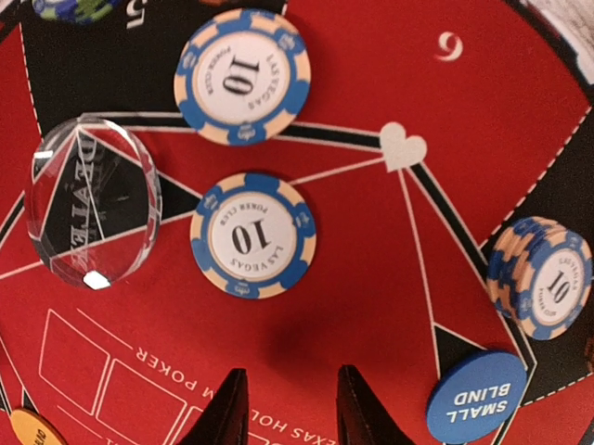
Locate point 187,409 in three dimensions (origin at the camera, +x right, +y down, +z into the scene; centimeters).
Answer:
(-4.2, 7.7, 11.0)

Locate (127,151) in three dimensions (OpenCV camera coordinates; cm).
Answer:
(-5.5, -2.3, 9.7)

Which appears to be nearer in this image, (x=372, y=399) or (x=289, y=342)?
(x=372, y=399)

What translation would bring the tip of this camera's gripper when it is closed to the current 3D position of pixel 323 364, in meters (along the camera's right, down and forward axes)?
(0.011, 0.000, 0.012)

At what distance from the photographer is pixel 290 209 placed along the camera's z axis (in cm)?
9.8

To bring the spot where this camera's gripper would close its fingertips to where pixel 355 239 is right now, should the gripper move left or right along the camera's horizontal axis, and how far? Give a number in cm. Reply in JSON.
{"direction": "right", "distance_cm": 2.0}

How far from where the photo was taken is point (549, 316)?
0.274 ft

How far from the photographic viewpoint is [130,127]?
10.0cm

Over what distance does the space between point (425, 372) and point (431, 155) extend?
0.08 meters

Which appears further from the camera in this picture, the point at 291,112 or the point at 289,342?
the point at 289,342

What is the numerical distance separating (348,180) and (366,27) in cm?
5.4

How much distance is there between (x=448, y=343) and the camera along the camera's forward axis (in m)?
0.10

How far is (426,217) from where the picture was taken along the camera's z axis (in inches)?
3.89

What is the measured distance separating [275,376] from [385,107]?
101 mm

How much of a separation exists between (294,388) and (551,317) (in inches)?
3.86

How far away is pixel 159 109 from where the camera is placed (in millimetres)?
99

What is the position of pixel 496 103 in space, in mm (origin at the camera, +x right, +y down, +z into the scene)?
(74, -42, 93)

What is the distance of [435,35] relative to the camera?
3.62 inches

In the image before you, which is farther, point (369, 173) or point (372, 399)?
point (369, 173)

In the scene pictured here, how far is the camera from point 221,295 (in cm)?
10.4

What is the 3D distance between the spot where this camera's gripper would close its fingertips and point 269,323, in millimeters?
22

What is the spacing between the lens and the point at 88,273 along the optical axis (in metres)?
0.10

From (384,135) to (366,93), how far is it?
0.01 meters

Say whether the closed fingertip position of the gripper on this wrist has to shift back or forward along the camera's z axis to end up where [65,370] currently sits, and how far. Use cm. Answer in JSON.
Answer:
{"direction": "forward", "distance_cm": 1.9}

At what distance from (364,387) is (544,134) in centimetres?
11.2
